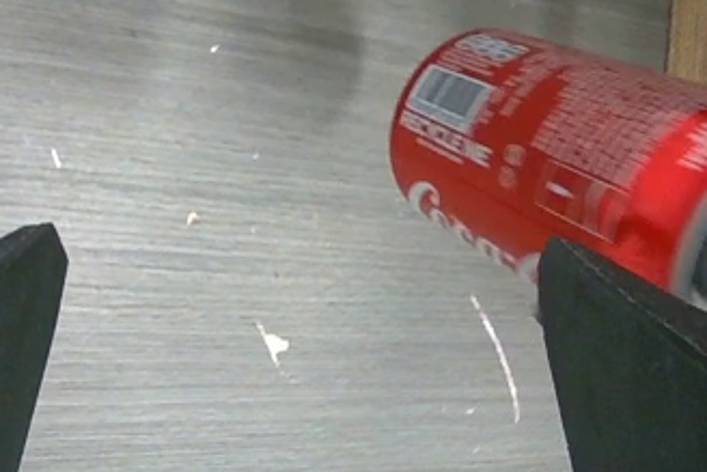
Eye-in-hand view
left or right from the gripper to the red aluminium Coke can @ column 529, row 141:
Right.
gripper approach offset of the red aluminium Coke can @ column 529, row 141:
0.055 m.
